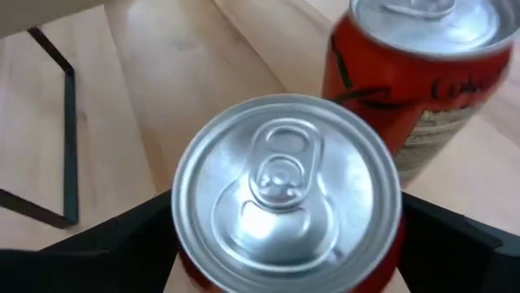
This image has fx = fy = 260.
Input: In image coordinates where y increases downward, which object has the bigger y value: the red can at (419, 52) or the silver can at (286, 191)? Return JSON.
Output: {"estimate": "the silver can"}
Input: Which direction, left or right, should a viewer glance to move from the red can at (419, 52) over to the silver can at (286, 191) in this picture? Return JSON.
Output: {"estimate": "left"}
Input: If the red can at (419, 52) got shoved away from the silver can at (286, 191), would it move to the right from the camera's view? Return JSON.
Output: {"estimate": "yes"}
